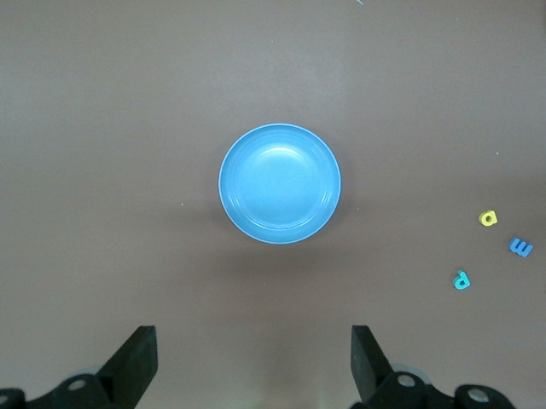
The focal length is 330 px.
[request] Say how the jaws should travel, in their own frame, to arrive at the blue plate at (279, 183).
[reply] right by 1.6 cm; up by 6.9 cm; forward by 39.7 cm
